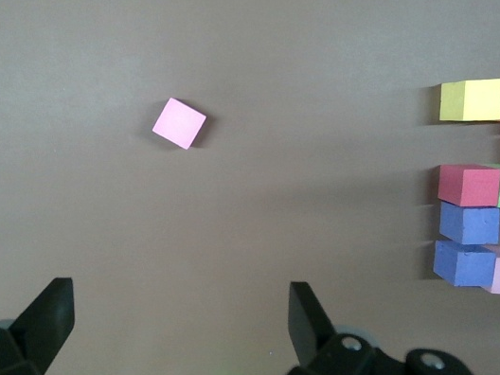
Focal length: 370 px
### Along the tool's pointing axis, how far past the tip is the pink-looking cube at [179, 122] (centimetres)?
Looks like 41.4 centimetres.

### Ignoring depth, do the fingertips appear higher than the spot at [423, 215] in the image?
No.

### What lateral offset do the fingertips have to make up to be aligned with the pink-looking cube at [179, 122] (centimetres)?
3.0 centimetres left.

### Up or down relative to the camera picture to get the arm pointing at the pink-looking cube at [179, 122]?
Up, in the image.

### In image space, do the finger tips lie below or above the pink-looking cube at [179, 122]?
In the photo, the finger tips are below the pink-looking cube at [179, 122].

